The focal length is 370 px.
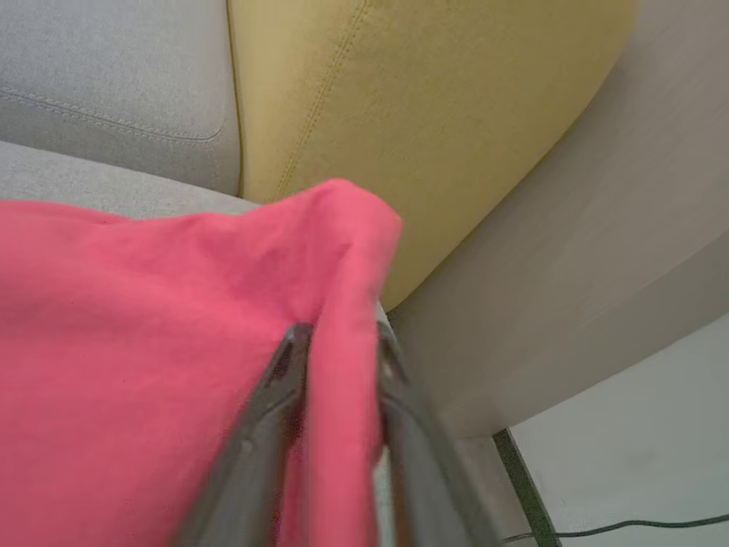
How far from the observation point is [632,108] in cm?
43.0

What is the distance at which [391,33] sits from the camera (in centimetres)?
32.8

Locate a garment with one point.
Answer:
(74, 341)

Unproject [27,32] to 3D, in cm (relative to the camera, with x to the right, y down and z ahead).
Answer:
(-31.8, -23.0, 33.0)

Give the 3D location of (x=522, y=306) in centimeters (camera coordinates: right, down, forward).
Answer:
(20.3, 4.4, 49.9)

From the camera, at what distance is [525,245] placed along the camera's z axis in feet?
1.657

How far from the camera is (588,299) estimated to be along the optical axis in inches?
17.25

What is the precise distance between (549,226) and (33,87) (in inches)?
22.03

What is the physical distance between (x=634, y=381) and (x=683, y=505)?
178 millimetres

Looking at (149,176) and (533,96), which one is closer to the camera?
(149,176)

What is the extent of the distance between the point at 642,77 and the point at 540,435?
582 millimetres

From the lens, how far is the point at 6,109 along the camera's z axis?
30.2 centimetres

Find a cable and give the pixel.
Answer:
[680,525]

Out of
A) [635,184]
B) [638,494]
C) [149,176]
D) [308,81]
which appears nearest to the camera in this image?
[149,176]

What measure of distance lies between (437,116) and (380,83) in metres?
0.067

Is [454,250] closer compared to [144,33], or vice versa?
[144,33]

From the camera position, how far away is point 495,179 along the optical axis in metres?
0.469

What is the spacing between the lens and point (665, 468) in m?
0.545

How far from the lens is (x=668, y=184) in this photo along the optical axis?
0.394m
